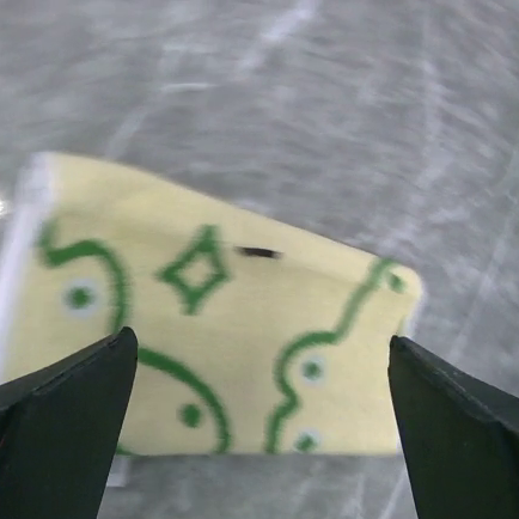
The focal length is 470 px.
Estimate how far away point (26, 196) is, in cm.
21.6
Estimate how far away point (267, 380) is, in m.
0.27
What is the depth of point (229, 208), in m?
0.25
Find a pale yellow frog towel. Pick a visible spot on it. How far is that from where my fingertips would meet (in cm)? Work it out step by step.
Where the fingertips would meet: pixel (260, 344), depth ≈ 14.9 cm
Pale yellow frog towel: pixel (263, 321), depth ≈ 26.4 cm
Forward = object depth − fingertip depth = 26.4 − 14.9 = 11.5 cm
Right of the fingertips ≈ -0.3 cm
Down from the fingertips ≈ 0.0 cm
Distance = √(forward² + right² + down²) = √(11.5² + (-0.3)² + 0.0²) = 11.5 cm
